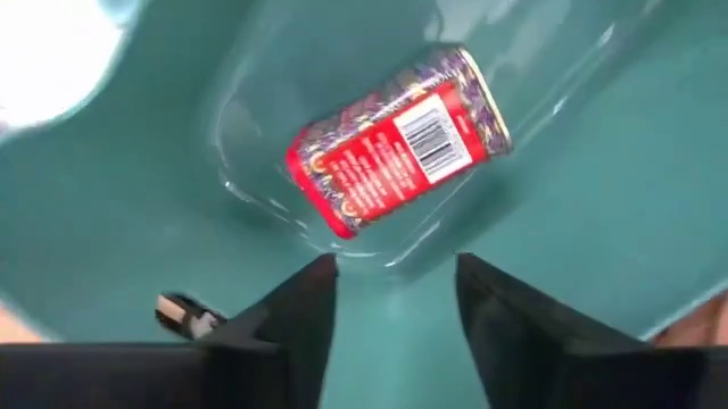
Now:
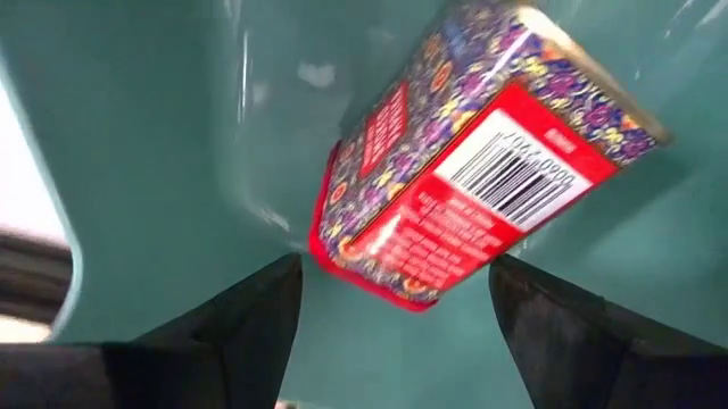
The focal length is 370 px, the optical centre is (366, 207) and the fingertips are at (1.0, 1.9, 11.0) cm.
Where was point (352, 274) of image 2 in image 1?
[311, 183]
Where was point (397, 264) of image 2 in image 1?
[345, 184]
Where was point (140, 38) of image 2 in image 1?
out of view
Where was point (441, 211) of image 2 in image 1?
[388, 150]
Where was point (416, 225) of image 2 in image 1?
[369, 155]
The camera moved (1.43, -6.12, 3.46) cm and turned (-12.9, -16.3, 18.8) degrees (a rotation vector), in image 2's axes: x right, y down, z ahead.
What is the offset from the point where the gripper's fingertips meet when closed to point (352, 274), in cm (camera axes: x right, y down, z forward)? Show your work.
In image 1: (311, 183)
Lens distortion: small
With the camera's turn undone = (311, 183) rotated by (12.9, 16.3, -18.8) degrees = (396, 100)
Disparity in y = 100 − 274 = -174 px
Pixels from centre = 100 − 207 = -107 px
Depth = (focal length × move down − pixels from centre × move ahead) / disparity = (370 × (-6.12) − (-107) × 3.46) / (-174) = (-2264.4 − (-370.22)) / (-174) = -1894.18 / (-174) = 10.9 cm
Right of the camera = (x − centre x) × depth / focal length = (352 − 366) × 10.9 / 370 = -0.4 cm
Down from the camera = (y − centre y) × depth / focal length = (274 − 207) × 10.9 / 370 = 2.0 cm
From the fingertips = (right, down, depth) − fingertips = (-0.4, 2.0, 10.9) − (1.0, 1.9, 11.0) = (-1.4, 0.1, -0.1) cm
Between the fingers? yes
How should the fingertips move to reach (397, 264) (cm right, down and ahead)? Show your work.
In image 1: (345, 184)
Lens distortion: small
With the camera's turn undone = (345, 184) rotated by (12.9, 16.3, -18.8) degrees = (430, 88)
Disparity in y = 88 − 264 = -176 px
Pixels from centre = 88 − 207 = -119 px
Depth = (focal length × move down − pixels from centre × move ahead) / disparity = (370 × (-6.12) − (-119) × 3.46) / (-176) = (-2264.4 − (-411.74)) / (-176) = -1852.66 / (-176) = 10.5 cm
Right of the camera = (x − centre x) × depth / focal length = (397 − 366) × 10.5 / 370 = 0.9 cm
Down from the camera = (y − centre y) × depth / focal length = (264 − 207) × 10.5 / 370 = 1.6 cm
From the fingertips = (right, down, depth) − fingertips = (0.9, 1.6, 10.5) − (1.0, 1.9, 11.0) = (-0.1, -0.3, -0.5) cm
Between the fingers? yes
